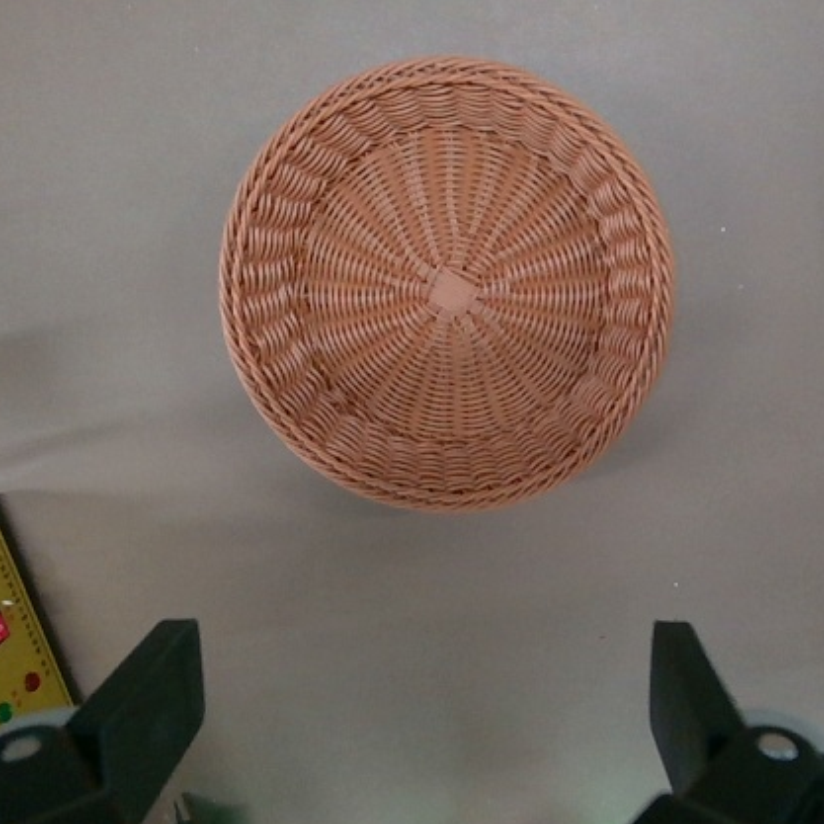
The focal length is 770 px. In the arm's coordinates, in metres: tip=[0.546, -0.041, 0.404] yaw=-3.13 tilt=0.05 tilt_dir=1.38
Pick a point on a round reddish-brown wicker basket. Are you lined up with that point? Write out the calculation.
Round reddish-brown wicker basket: pixel (447, 257)
Spot straight below the gripper: (474, 345)
Offset right in the picture ≈ -0.018 m
Offset up in the picture ≈ 0.062 m
Picture right, in the arm's axes = (cos(yaw), sin(yaw)) = (cos(-3.13), sin(-3.13)) = (-1.000, -0.012)
Picture up, in the arm's axes = (-sin(yaw), cos(yaw)) = (0.012, -1.000)
Move = offset right × picture right + offset up × picture up = -0.018 × (-1.000, -0.012) + 0.062 × (0.012, -1.000) = (0.019, -0.062) m
Goal = tip + move = (0.546, -0.041) + (0.019, -0.062) = (0.565, -0.103) m
Length of the move = √(0.019² + (-0.062)²) = 0.065 m
Lined up (within 0.02 m)? 0.065 ≥ 0.02, so no
